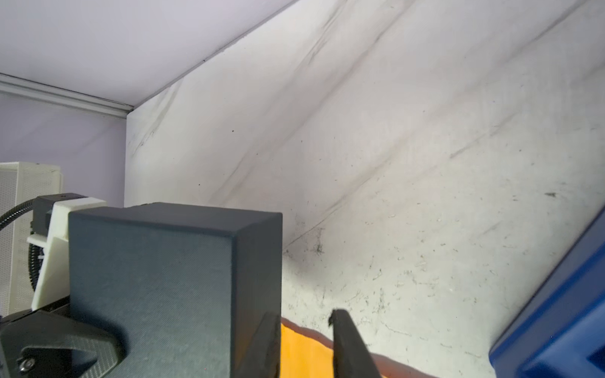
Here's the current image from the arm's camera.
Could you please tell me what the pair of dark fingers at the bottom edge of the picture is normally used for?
They are normally used for gripping and picking up objects.

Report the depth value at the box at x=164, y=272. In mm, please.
It's roughly 149 millimeters from the lens.

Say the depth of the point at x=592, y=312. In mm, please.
Depth: 104 millimeters.

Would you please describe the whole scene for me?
The photo looks onto a pale, marble-patterned surface with grey veins and some small dark marks. A dark grey, box-shaped object fills the lower left, and part of a blue object shows on the right. Two dark gripper fingers reach in from the bottom, near something orange with a brownish edge.

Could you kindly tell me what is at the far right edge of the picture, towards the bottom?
It is a blue, straight-edged object that is only partly in view, so I can't say exactly what it is.

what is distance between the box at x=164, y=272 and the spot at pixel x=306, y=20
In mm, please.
My estimate is 269 millimeters.

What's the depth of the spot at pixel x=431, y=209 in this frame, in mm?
195 millimeters, roughly.

